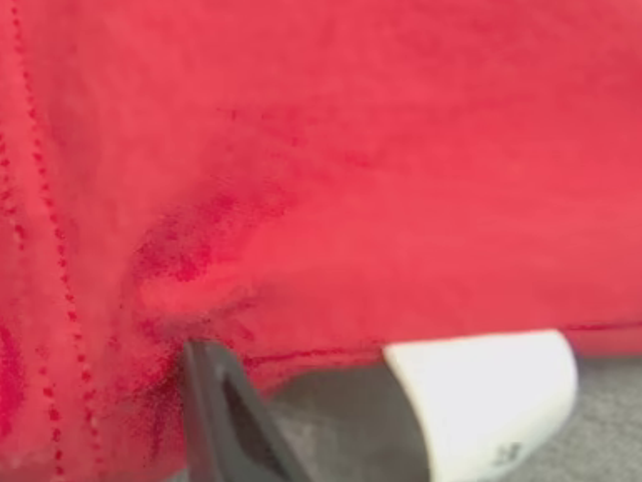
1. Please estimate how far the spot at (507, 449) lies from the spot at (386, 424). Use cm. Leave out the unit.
1.7
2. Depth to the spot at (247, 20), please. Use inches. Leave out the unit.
5.4
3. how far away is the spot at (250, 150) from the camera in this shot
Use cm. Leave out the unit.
12.9
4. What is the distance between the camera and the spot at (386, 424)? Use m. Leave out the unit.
0.126
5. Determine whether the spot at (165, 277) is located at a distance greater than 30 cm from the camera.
no
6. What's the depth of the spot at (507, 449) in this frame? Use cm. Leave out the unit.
11.8
